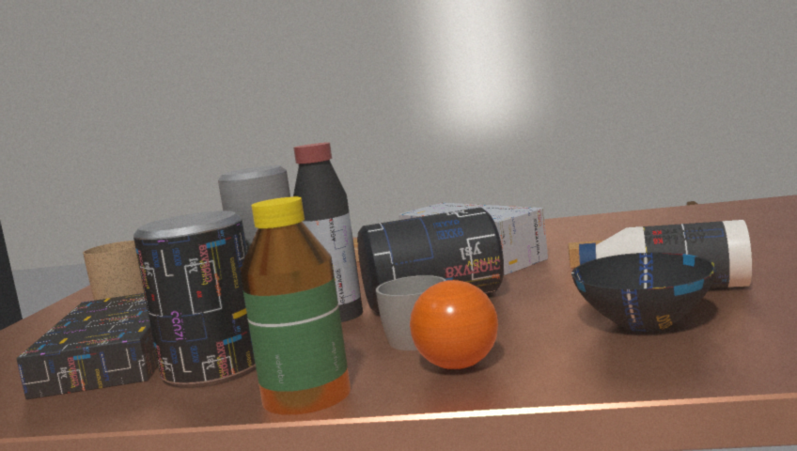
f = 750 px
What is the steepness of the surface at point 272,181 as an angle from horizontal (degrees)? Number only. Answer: 90
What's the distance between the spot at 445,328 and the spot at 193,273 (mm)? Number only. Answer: 170
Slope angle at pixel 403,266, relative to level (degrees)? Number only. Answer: 80
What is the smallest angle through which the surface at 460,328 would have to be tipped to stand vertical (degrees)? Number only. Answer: 13
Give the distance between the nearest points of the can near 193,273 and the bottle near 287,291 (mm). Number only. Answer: 39
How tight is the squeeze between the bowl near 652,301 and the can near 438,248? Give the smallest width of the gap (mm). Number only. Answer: 77
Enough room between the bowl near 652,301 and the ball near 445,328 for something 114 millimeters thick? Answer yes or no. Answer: no
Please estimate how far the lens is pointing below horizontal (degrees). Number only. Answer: 10
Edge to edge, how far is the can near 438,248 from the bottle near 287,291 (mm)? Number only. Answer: 107
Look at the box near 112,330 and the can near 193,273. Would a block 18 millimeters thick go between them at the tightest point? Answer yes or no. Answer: no
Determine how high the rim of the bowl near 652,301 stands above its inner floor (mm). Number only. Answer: 32
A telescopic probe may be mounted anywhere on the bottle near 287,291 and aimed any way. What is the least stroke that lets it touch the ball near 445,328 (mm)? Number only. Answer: 43
